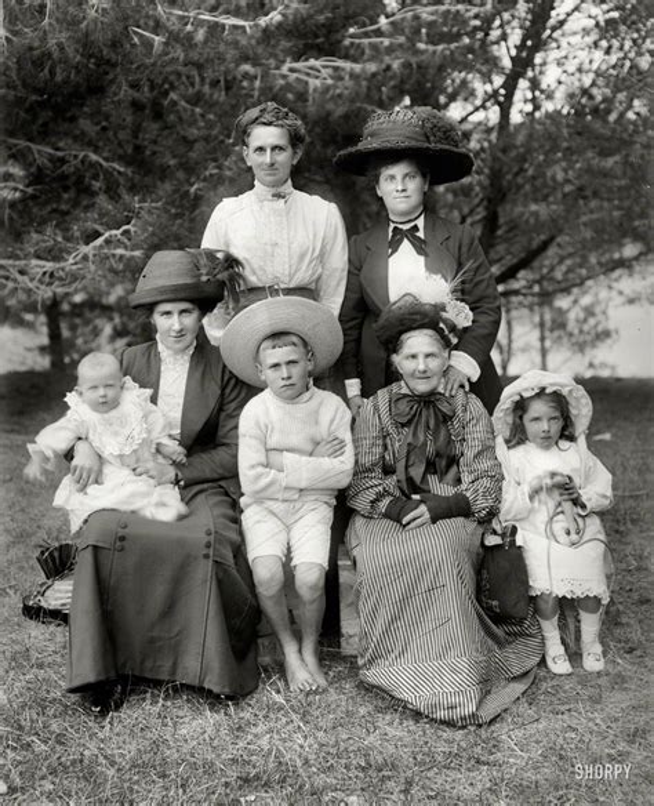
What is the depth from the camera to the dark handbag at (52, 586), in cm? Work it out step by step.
Edge pixels: (53, 543), (44, 622)
Actual size across the line of sight ≈ 33.4 cm
Size in the image = √((53 - 44)² + (622 - 543)²) = 80 px
Focal length ≈ 950 px
Depth = focal length · actual size / size in the image = 950 · 33.4 / 80 = 396.6 cm
